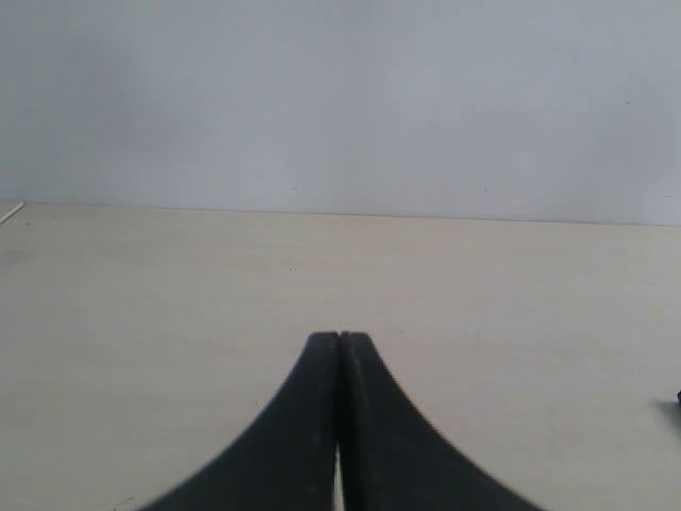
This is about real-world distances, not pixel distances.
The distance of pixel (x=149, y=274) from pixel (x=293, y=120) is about 234 millimetres.
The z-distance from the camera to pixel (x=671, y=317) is 495 millimetres.
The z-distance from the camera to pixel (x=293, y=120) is 610 millimetres.
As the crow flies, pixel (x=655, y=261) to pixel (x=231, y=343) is 472 millimetres.
